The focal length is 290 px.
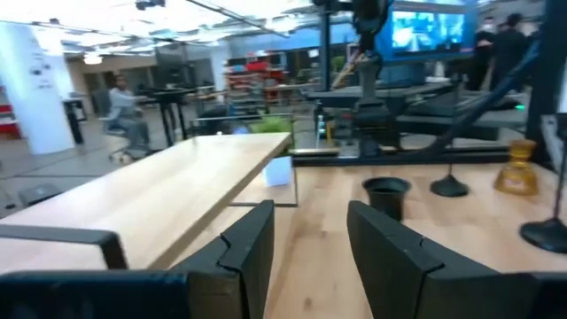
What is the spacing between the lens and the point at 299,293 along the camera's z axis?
11.86 inches

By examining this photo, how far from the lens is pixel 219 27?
11.605ft

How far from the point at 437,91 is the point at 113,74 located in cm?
410.4

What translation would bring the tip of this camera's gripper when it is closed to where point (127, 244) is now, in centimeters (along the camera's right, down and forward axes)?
(-12.2, 3.9, 9.2)

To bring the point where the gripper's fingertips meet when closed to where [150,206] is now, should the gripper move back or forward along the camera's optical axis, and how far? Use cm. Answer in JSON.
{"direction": "forward", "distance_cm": 15.5}

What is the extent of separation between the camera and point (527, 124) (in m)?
0.64

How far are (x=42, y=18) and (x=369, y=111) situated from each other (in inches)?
165.75

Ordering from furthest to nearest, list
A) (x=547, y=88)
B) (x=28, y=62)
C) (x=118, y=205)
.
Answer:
(x=28, y=62) → (x=547, y=88) → (x=118, y=205)

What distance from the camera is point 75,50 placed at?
3.61 metres

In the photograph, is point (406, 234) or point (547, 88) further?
point (547, 88)

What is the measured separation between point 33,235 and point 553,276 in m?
0.21

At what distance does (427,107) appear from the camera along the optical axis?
82.4 cm

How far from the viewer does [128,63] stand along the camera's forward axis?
376.7 cm

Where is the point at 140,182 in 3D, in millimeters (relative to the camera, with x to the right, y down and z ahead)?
(-169, 24, 331)

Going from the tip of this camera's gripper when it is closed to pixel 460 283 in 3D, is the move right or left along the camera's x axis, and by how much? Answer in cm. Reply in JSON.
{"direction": "right", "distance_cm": 2.0}

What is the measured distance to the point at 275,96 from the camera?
354.0cm

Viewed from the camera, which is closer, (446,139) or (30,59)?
(446,139)

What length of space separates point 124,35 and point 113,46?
0.657 ft

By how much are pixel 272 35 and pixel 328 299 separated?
143.93 inches

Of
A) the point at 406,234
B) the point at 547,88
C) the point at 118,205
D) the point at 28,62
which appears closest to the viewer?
the point at 406,234

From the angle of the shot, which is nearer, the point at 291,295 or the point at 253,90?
the point at 291,295

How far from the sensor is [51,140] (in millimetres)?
3347

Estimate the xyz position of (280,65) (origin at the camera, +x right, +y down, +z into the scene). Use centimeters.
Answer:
(-6.7, -116.9, 345.8)

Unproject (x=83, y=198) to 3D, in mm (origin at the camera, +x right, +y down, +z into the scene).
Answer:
(-214, 39, 300)

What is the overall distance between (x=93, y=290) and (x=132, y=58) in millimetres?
4433

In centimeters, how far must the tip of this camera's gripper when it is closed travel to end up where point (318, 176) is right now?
51.4

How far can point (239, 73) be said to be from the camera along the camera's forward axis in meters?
3.50
